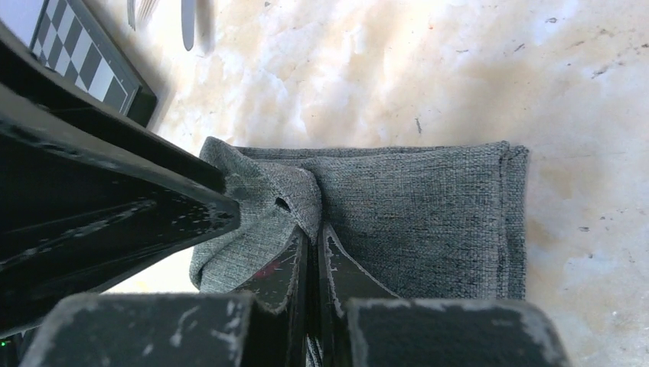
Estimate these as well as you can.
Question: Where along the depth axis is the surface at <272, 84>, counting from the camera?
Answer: Approx. 7.5 inches

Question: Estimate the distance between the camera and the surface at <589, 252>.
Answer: Approx. 4.0 inches

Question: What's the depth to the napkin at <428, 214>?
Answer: Approx. 4.6 inches

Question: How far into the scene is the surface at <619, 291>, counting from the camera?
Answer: Approx. 3.8 inches

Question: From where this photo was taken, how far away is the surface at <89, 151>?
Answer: Approx. 3.6 inches

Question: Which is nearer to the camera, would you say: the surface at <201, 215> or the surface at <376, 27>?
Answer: The surface at <201, 215>

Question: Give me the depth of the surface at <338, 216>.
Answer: Approx. 5.5 inches

